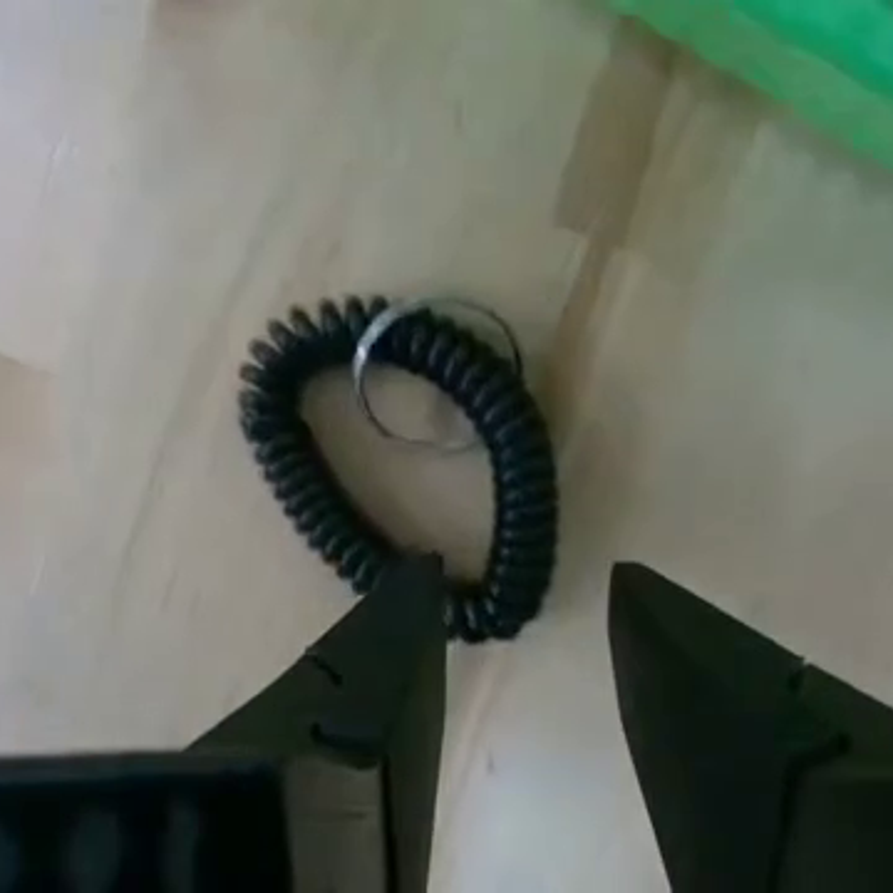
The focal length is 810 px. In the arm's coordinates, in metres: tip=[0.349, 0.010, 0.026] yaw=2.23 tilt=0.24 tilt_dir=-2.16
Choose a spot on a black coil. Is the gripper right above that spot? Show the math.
Black coil: pixel (425, 346)
Spot straight below the gripper: (537, 580)
Gap right in the picture ≈ -0.016 m
Gap up in the picture ≈ 0.034 m
Picture right, in the arm's axes = (cos(yaw), sin(yaw)) = (cos(2.23), sin(2.23)) = (-0.612, 0.790)
Picture up, in the arm's axes = (-sin(yaw), cos(yaw)) = (-0.790, -0.612)
Move = gap right * picture right + gap up * picture up = -0.016 * (-0.612, 0.790) + 0.034 * (-0.790, -0.612) = (-0.017, -0.033) m
Goal = tip + move = (0.349, 0.010) + (-0.017, -0.033) = (0.332, -0.023) m
Distance to move = sqrt((-0.017)^2 + (-0.033)^2) = 0.037 m
Lined up (within 0.02 m)? 0.037 >= 0.02, so no
